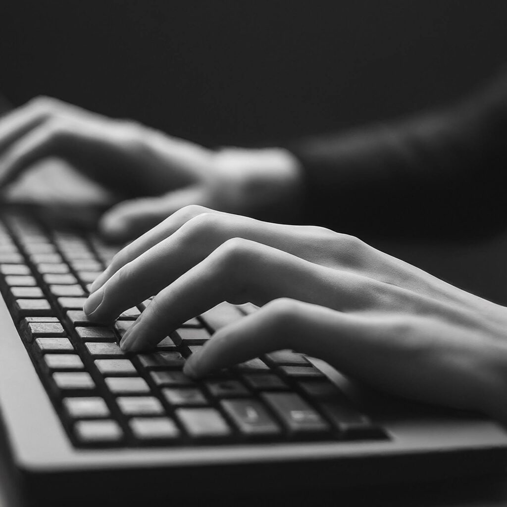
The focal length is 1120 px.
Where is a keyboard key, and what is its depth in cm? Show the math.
Location: (295, 413)
Edge pixels: (262, 393), (325, 430)
Size in pixels = √((325 − 262)² + (430 − 393)²) = 73 px
Real size ≈ 2.3 cm
Distance from the camera = focal length × real size ÷ size in pixels = 1120 × 2.3 ÷ 73 = 35.3 cm
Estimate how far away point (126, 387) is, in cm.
35.9
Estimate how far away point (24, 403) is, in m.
0.348
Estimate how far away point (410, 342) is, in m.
0.376
